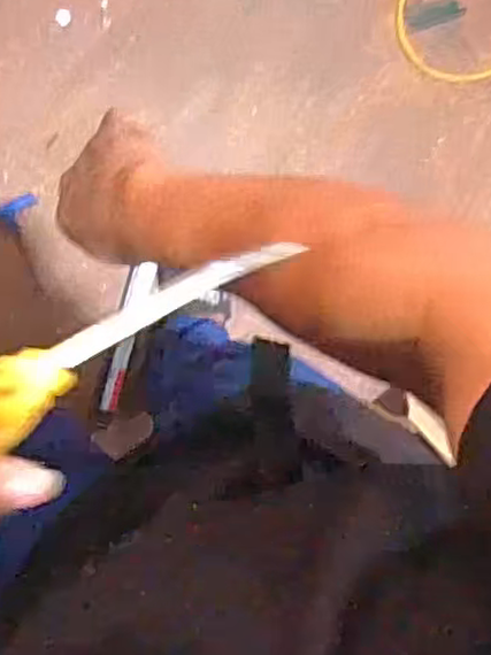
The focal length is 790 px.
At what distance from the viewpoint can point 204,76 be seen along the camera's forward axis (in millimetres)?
1247

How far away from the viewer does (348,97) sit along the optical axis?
1.302 meters

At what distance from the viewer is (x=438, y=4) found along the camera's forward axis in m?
1.304

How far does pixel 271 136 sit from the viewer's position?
1.286 meters

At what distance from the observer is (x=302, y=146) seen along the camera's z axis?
51.17 inches

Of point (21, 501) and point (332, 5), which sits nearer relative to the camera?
point (21, 501)

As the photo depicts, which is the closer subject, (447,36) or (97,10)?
(97,10)

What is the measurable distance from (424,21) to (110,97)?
0.550m

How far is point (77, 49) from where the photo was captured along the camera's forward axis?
1.209 meters

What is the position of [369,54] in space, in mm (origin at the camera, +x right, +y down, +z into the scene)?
(210, -462, 1302)

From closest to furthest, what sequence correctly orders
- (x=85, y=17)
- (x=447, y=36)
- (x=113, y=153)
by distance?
(x=113, y=153), (x=85, y=17), (x=447, y=36)

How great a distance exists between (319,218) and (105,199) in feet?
0.590

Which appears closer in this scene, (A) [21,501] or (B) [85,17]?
(A) [21,501]

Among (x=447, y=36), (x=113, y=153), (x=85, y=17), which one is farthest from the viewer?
(x=447, y=36)

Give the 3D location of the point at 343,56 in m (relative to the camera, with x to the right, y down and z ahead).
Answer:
(0.164, -0.454, 1.292)

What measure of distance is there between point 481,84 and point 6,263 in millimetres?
863

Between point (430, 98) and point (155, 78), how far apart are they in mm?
469

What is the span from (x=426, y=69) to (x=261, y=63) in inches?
11.36

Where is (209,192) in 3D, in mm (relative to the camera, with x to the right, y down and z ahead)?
(-18, -68, 388)

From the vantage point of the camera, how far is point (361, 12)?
1.286m

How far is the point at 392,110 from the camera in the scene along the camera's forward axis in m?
1.317

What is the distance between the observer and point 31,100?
121.4 centimetres

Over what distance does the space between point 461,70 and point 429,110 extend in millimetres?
97
